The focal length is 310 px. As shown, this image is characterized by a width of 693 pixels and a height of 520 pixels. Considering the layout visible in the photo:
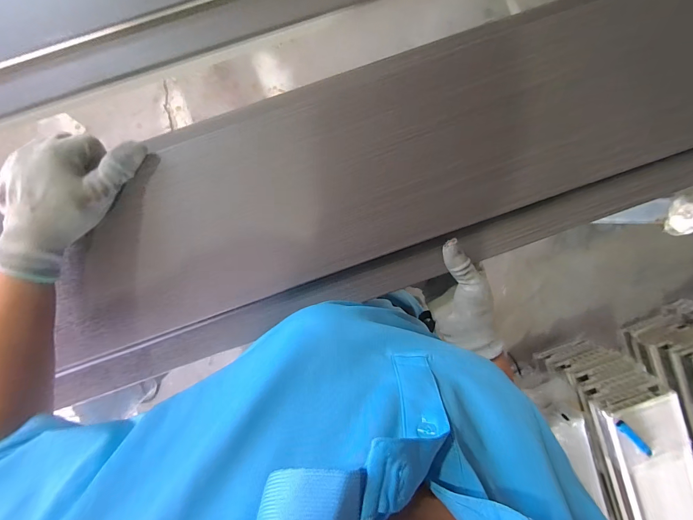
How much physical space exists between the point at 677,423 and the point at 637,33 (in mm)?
1155

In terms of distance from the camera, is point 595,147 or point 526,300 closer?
point 595,147

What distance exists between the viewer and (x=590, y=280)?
1.441m

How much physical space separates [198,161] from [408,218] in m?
0.222

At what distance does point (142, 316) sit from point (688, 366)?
1.679 metres

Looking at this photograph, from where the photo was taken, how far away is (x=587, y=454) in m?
0.971

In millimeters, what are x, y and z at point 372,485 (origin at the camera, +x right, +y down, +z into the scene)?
(12, 102, 140)

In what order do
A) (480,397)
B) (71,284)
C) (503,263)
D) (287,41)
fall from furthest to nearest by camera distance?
(503,263)
(287,41)
(71,284)
(480,397)

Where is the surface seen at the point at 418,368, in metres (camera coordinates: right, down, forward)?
(0.057, 0.086, 0.246)

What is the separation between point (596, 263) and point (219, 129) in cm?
173.5

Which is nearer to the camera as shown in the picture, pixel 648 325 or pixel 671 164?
pixel 671 164

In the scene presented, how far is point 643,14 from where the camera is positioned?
0.305 metres

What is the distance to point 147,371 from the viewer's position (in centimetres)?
33.9

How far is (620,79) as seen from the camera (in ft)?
1.049

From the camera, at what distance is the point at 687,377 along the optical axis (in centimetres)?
112.2

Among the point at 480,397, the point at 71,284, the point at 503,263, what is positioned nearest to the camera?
the point at 480,397

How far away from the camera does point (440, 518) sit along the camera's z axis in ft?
0.564

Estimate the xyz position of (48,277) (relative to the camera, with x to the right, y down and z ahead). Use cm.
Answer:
(-26.2, 1.5, 27.2)

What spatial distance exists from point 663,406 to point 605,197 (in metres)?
1.009

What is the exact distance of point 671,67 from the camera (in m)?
0.312

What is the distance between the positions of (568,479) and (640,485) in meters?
1.150

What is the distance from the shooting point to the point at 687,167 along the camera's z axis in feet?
1.100
